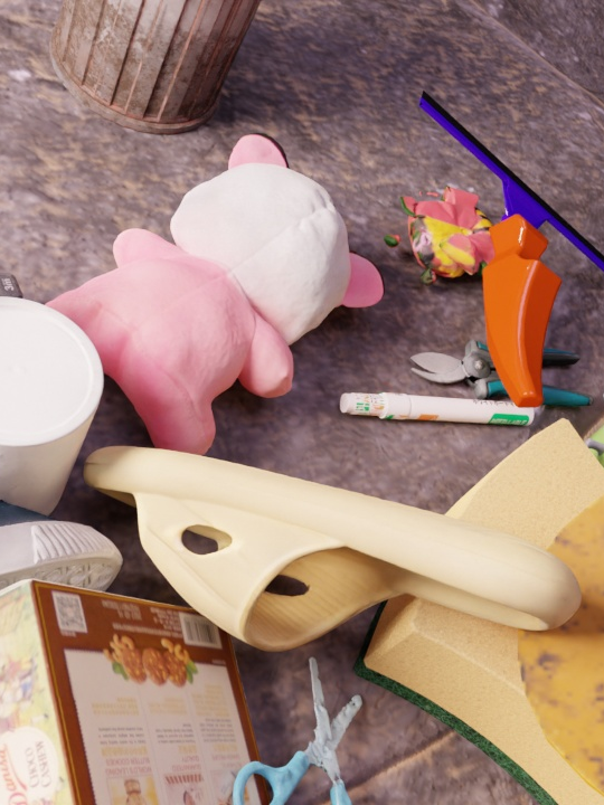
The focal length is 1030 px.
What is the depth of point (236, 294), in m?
0.582
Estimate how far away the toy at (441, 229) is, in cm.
77.9
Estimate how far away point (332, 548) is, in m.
0.462
